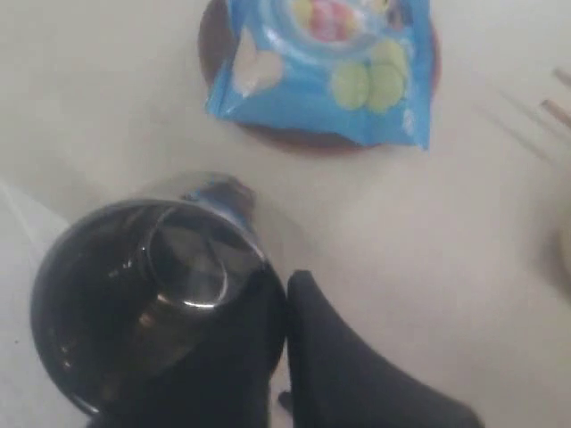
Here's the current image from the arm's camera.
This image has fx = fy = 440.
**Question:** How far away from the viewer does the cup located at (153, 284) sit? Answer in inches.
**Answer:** 6.9

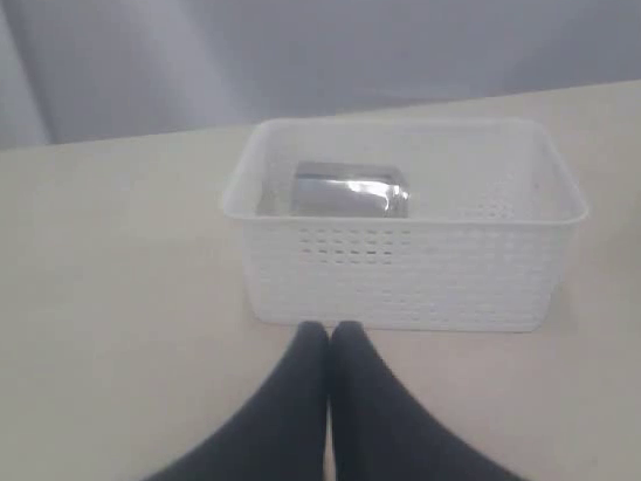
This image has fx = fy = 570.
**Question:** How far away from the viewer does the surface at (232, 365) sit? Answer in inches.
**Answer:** 14.4

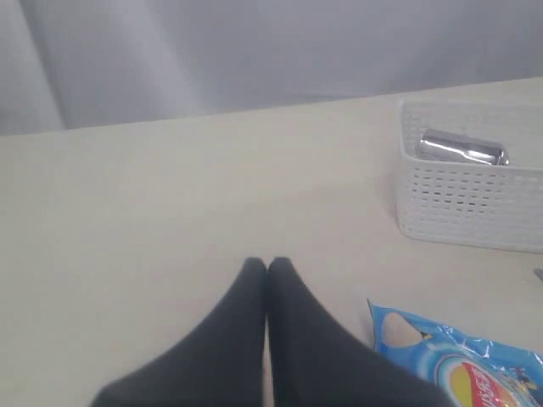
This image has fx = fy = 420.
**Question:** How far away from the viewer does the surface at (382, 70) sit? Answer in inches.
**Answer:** 29.5

